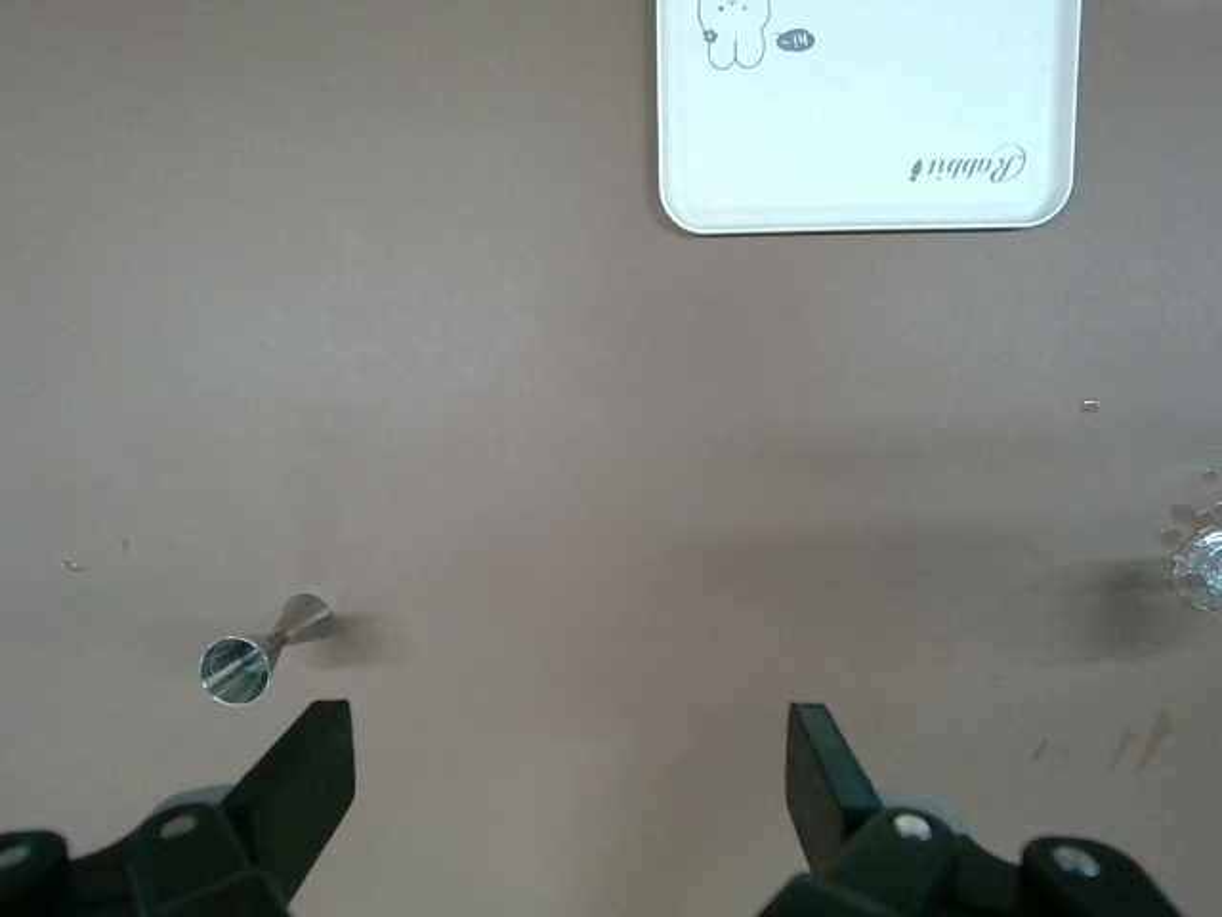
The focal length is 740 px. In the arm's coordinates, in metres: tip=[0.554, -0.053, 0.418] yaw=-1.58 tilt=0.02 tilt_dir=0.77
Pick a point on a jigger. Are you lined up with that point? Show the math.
Jigger: pixel (239, 663)
Spot straight below the gripper: (611, 504)
Offset right in the image ≈ -0.258 m
Offset up in the image ≈ -0.094 m
Image right, in the arm's axes = (cos(yaw), sin(yaw)) = (cos(-1.58), sin(-1.58)) = (-0.009, -1.000)
Image up, in the arm's axes = (-sin(yaw), cos(yaw)) = (1.000, -0.009)
Move = offset right × image right + offset up × image up = -0.258 × (-0.009, -1.000) + (-0.094) × (1.000, -0.009) = (-0.092, 0.259) m
New position = tip + move = (0.554, -0.053) + (-0.092, 0.259) = (0.462, 0.206) m
Length of the move = √((-0.092)² + 0.259²) = 0.275 m
Lined up (within 0.02 m)? 0.275 ≥ 0.02, so no
